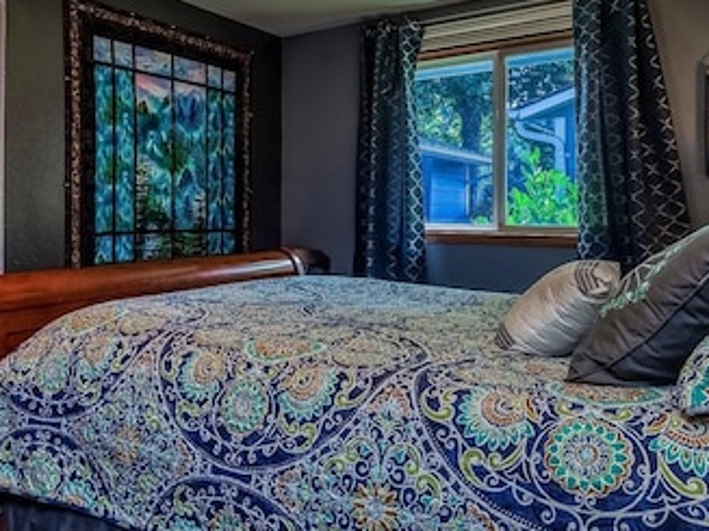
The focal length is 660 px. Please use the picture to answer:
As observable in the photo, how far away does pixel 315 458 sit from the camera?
131 cm

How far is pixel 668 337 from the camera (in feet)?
4.26

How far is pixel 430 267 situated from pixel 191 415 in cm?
291

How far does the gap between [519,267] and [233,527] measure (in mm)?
2900

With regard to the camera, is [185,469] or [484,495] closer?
[484,495]

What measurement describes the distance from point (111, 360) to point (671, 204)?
9.47 ft

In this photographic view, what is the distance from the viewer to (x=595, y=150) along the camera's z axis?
141 inches

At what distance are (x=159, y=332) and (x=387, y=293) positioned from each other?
3.64 feet

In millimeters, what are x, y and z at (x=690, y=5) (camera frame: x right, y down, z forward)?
(1618, -1289, 3453)

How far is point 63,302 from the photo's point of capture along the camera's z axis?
6.70 feet

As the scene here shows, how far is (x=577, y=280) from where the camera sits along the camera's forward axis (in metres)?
1.66

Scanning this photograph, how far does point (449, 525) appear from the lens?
1.20 metres

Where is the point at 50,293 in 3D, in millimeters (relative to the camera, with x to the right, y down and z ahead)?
(-965, 92, 1995)

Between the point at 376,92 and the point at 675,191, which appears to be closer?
the point at 675,191

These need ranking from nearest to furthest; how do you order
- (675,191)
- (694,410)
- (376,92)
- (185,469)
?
(694,410), (185,469), (675,191), (376,92)

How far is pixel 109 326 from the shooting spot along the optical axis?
169cm

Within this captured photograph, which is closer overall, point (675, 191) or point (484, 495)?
point (484, 495)

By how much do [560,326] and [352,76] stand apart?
315 cm

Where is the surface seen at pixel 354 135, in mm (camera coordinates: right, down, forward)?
(-18, -868, 4388)

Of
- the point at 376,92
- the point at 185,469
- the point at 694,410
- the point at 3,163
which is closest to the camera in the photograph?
the point at 694,410

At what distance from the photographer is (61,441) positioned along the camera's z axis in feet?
5.25

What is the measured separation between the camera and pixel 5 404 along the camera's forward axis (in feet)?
5.47

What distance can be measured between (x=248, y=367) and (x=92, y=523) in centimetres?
60
